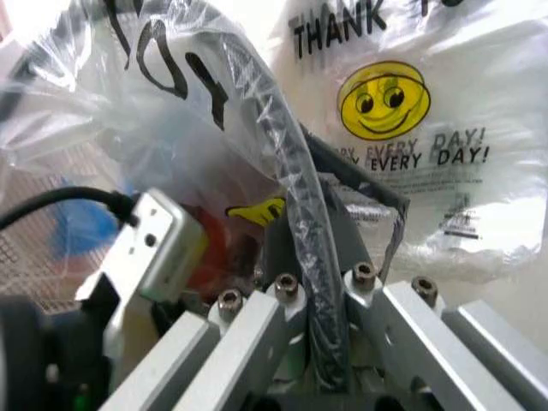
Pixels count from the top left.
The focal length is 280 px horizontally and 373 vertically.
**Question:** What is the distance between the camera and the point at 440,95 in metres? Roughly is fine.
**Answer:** 0.31

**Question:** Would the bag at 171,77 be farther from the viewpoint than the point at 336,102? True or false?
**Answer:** false

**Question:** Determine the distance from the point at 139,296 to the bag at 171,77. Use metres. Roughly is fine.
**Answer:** 0.09

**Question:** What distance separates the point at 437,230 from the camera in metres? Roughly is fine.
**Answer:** 0.36

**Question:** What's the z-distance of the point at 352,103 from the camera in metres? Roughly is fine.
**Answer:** 0.37

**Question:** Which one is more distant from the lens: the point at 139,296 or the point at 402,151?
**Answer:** point at 402,151

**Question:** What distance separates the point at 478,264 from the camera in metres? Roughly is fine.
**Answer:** 0.32

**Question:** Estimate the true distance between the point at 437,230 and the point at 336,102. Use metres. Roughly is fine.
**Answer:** 0.18

